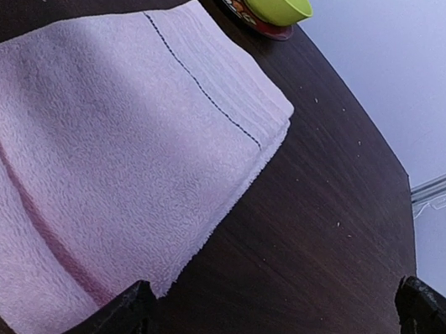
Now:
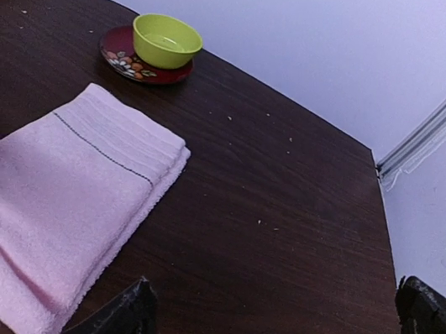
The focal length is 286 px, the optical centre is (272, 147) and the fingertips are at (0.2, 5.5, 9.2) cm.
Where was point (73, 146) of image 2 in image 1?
[167, 67]
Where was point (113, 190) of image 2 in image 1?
[216, 147]
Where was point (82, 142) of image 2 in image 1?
[179, 66]
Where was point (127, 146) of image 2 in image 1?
[232, 93]
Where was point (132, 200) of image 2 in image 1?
[240, 166]
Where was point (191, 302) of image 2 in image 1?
[278, 310]
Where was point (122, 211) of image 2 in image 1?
[228, 179]
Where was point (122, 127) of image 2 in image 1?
[226, 66]
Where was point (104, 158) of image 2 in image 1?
[205, 98]
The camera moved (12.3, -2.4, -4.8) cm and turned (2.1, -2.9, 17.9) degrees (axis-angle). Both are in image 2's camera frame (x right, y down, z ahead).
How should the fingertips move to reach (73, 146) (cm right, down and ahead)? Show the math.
In image 1: (167, 67)
Lens distortion: too large to triangulate
Depth: about 23.5 cm
Right of the camera: about -19.7 cm
Down from the camera: about -0.1 cm
Offset = (right, down, depth) - fingertips = (-19.7, -0.1, 23.5) - (0.2, 5.5, 9.2) = (-19.9, -5.6, 14.3) cm
Between the fingers? no
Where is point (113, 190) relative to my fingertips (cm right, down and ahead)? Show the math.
In image 1: (216, 147)
Lens distortion: too large to triangulate
Depth: about 23.3 cm
Right of the camera: about -14.7 cm
Down from the camera: about 4.0 cm
Offset = (right, down, depth) - fingertips = (-14.7, 4.0, 23.3) - (0.2, 5.5, 9.2) = (-14.9, -1.5, 14.1) cm
Between the fingers? no
